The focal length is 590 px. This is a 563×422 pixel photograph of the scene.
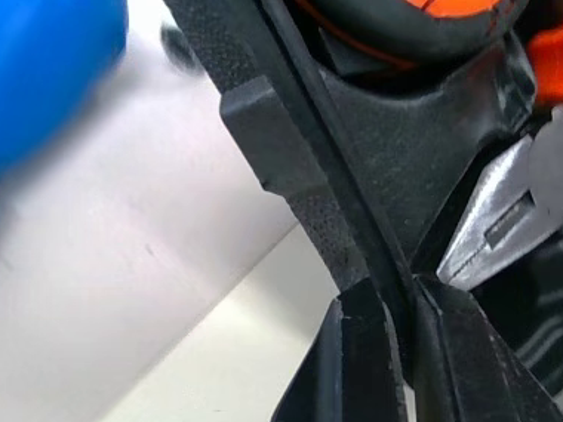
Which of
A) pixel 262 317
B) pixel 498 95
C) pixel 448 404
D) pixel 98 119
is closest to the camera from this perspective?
pixel 448 404

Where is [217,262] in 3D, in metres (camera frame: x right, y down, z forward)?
(-0.019, 0.016, 0.183)

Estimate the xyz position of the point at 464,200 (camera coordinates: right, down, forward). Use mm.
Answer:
(37, -2, 116)

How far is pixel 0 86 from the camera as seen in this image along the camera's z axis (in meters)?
0.189

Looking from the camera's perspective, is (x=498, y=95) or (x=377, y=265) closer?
(x=377, y=265)

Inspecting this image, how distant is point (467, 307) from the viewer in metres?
0.083

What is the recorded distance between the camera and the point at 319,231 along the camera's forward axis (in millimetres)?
96

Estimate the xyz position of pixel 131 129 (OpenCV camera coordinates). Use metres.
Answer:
(-0.051, -0.028, 0.213)

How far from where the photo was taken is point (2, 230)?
7.65 inches

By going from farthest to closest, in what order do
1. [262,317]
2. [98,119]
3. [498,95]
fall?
[98,119] → [262,317] → [498,95]

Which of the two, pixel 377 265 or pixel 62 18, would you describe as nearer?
pixel 377 265

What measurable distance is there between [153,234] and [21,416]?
0.215ft

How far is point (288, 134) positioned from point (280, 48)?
12 mm

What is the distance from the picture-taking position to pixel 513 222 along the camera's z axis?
0.391ft

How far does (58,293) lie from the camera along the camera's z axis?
0.607 feet

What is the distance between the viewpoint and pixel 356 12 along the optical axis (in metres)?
0.093

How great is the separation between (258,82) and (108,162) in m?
0.132

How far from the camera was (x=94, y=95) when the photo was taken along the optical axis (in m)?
0.212

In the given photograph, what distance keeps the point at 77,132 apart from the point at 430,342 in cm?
16.5

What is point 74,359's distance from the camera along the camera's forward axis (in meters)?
0.170

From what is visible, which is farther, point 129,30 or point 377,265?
point 129,30

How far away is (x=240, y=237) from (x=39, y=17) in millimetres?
92

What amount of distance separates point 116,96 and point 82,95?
0.011 metres
